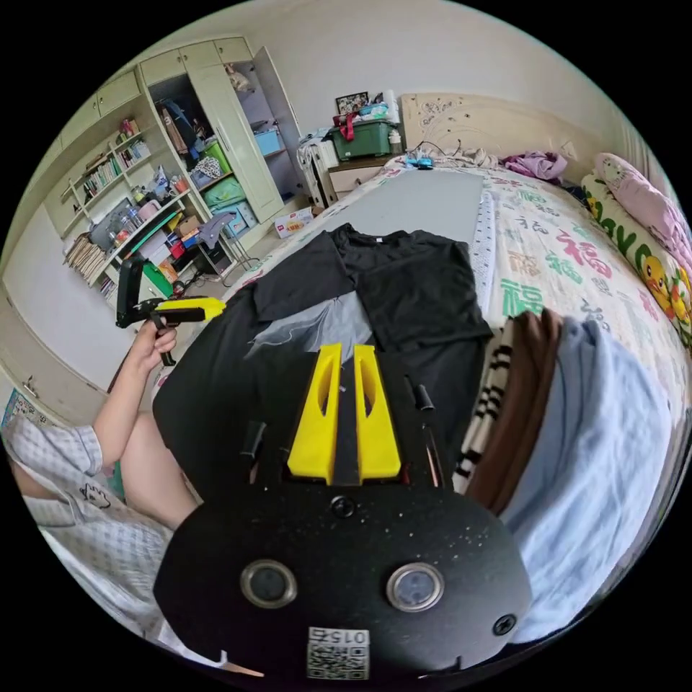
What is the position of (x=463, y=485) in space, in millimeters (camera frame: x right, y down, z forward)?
(123, 135, 155)

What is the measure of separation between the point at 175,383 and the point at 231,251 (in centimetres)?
195.3

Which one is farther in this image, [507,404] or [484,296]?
[484,296]

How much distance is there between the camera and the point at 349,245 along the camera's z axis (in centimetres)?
43.3

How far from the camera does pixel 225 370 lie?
0.296 meters

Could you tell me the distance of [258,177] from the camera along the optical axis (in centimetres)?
160.5

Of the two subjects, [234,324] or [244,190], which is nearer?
[234,324]

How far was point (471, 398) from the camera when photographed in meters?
0.205

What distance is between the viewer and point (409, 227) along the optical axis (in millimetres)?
444

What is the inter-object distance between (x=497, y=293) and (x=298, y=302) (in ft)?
1.151

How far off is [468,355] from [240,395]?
0.317m

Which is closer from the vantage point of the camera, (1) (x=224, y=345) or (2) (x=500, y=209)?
(1) (x=224, y=345)

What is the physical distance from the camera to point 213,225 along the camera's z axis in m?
1.138

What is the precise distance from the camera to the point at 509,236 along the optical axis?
353 mm

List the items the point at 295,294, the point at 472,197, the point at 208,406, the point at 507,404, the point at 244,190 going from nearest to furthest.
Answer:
the point at 507,404 → the point at 208,406 → the point at 295,294 → the point at 472,197 → the point at 244,190

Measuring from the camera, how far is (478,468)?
6.22 inches

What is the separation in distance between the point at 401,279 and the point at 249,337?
0.279 m

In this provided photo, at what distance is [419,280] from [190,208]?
2.246 meters

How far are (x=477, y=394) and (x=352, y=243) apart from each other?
0.412 metres

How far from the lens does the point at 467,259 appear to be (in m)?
0.302

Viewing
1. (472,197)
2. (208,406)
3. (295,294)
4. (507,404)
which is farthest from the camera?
(472,197)

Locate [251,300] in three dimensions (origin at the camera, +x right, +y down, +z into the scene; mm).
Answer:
(-179, -98, 376)

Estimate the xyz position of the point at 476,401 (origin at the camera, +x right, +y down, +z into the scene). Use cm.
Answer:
(15.9, 6.0, 20.4)
